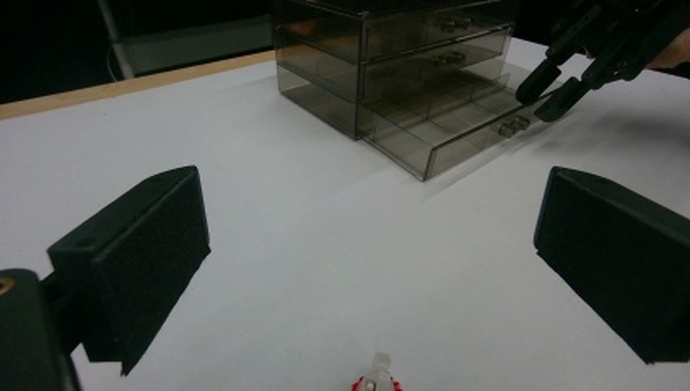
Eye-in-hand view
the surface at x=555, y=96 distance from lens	30.5 cm.
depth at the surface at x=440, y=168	28.6 cm.
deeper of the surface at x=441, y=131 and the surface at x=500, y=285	The surface at x=441, y=131.
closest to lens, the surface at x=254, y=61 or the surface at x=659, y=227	The surface at x=659, y=227.
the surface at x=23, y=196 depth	25.1 cm.
